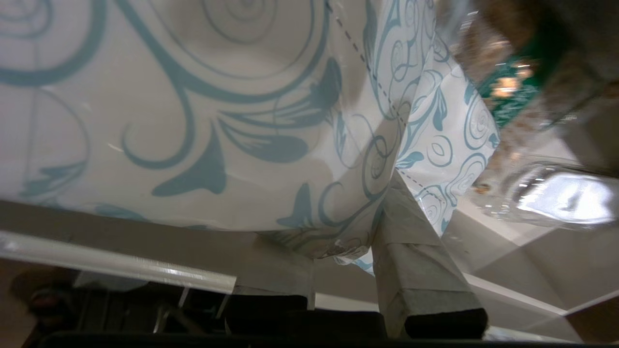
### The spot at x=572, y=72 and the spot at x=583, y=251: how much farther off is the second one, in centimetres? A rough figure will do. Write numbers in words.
Twenty-nine centimetres.

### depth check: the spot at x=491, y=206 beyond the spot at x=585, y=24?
Yes.

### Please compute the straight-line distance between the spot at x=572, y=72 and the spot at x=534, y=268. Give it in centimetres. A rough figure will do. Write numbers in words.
Forty-seven centimetres.

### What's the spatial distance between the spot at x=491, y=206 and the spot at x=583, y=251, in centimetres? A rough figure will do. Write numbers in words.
Twenty-seven centimetres.

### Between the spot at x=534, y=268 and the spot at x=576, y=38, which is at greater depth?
The spot at x=534, y=268.

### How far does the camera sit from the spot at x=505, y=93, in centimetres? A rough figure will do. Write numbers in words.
Thirty-two centimetres.

